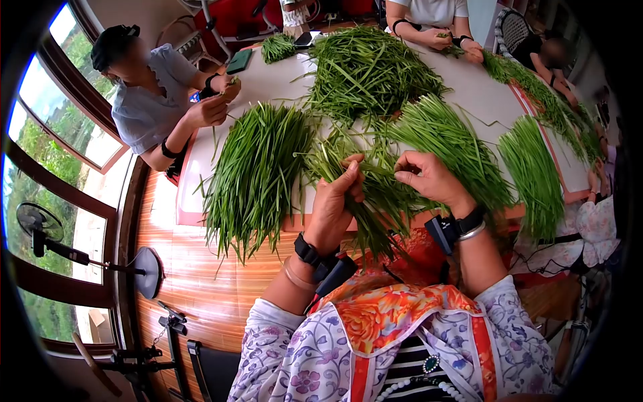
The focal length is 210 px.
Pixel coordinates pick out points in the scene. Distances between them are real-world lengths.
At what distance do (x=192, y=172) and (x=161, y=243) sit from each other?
128.5 cm

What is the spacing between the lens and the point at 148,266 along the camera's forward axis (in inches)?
45.42

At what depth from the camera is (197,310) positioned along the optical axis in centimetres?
101.6

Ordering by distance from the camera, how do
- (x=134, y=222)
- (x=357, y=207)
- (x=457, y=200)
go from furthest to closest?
(x=134, y=222) → (x=357, y=207) → (x=457, y=200)

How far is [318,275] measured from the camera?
0.945 ft

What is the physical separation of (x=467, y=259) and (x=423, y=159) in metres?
0.191

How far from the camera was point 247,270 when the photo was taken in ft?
3.588

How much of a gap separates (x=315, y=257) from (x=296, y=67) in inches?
23.88

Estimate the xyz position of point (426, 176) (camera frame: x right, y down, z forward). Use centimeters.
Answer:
(17.0, -2.4, 29.0)

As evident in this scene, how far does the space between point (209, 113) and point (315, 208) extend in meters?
0.375

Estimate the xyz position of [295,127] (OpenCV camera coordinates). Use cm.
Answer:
(-5.4, -14.4, 44.7)

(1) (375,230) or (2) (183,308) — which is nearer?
(1) (375,230)

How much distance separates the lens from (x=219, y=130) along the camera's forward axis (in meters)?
0.521

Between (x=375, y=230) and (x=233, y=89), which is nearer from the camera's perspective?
(x=375, y=230)

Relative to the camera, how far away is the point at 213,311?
1013 millimetres

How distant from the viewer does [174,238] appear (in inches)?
49.36

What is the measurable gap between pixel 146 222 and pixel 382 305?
198.1cm

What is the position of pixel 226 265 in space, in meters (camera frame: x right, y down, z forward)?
(-0.567, 0.453, 1.107)

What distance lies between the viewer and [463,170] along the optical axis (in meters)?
0.368

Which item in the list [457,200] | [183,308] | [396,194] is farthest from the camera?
[183,308]

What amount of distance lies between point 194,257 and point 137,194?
107.5cm

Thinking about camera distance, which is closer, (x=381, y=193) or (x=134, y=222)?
(x=381, y=193)

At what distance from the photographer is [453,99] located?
46.6 centimetres
